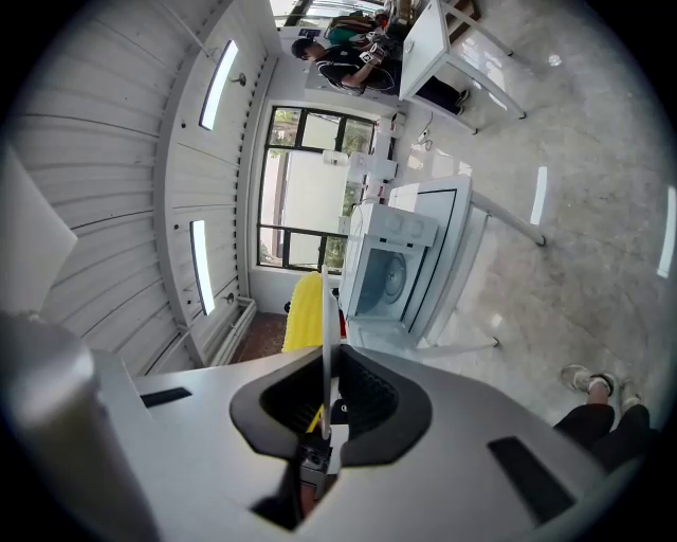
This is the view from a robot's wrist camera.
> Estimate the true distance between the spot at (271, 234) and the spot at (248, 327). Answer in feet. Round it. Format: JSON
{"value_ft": 7}
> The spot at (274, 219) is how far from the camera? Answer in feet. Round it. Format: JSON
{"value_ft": 11}
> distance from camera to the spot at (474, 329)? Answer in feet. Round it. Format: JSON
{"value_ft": 3}
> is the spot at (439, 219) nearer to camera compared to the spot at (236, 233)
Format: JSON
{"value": true}
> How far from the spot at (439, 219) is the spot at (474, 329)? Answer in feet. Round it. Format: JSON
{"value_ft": 3}
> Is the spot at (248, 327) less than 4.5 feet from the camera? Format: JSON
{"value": false}
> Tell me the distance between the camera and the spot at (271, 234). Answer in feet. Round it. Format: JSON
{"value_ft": 11}
